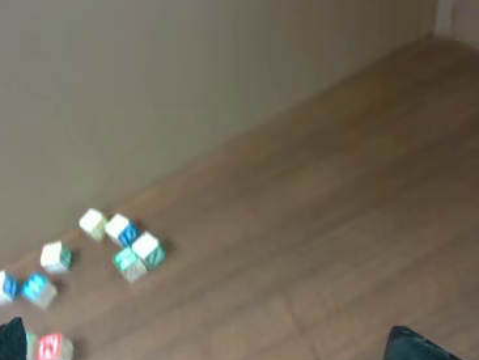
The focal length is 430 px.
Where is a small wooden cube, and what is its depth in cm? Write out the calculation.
Location: (55, 348)
Edges: (37, 352), (72, 352)
Size in the image = 72 - 37 = 35 px
Actual size ~ 4.1 cm
Depth = focal length * actual size / size in the image = 430 * 4.1 / 35 = 50.4 cm
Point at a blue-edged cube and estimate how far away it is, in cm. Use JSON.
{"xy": [122, 231], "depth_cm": 60.1}
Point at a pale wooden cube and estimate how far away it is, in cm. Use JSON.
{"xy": [0, 283], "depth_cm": 60.7}
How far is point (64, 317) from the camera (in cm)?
56.9
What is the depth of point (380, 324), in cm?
43.6
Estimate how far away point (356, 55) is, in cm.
70.0
